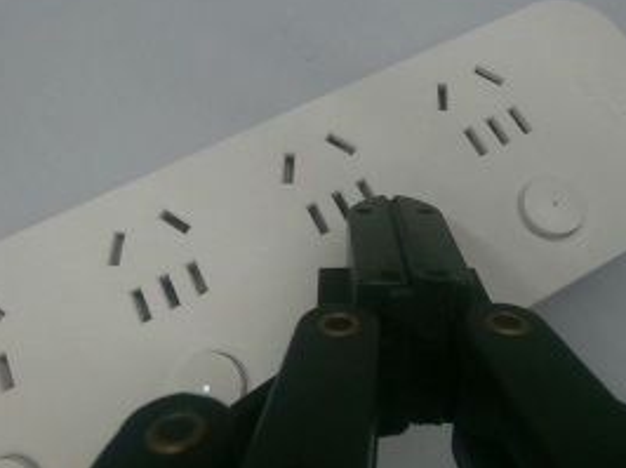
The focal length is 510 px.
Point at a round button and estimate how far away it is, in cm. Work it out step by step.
Location: (554, 210)
Edge pixels: (521, 208), (584, 208)
Size in the image = 584 - 521 = 63 px
Physical size ≈ 1.4 cm
Distance from the camera = focal length × physical size / size in the image = 510 × 1.4 / 63 = 11.3 cm
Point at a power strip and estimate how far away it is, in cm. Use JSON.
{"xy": [135, 304], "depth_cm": 10.8}
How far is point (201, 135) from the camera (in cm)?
15.7
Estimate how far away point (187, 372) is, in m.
0.102
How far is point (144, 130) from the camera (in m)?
0.158
